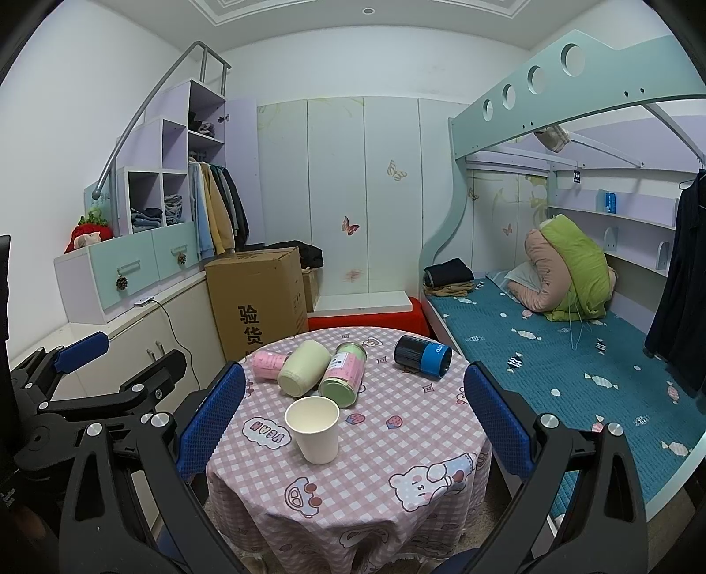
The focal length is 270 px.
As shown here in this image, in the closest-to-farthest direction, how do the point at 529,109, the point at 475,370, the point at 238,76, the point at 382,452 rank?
the point at 475,370
the point at 382,452
the point at 529,109
the point at 238,76

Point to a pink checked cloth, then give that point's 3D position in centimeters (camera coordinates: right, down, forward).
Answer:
[397, 442], at (7.2, 24.4, 37.6)

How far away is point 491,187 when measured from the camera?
179.2 cm

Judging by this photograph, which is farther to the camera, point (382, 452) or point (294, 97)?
point (294, 97)

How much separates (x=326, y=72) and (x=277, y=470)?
7.411ft

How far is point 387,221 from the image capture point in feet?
6.268

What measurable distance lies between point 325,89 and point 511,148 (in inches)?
53.53

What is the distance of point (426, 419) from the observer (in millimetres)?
418

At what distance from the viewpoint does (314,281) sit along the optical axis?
73.66 inches

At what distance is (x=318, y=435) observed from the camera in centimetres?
31.1

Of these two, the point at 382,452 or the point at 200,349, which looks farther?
the point at 200,349

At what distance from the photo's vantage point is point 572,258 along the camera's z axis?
3.867ft

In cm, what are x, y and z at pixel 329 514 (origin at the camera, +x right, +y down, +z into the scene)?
(-2.8, 28.9, 25.5)

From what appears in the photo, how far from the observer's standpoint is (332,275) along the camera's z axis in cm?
203.4

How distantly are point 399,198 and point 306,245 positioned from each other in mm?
736

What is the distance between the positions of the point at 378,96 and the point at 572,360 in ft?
6.647

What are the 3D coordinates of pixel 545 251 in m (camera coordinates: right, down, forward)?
(1.168, -0.216, 1.338)

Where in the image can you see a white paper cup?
[314, 427]

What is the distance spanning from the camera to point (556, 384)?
0.764 m
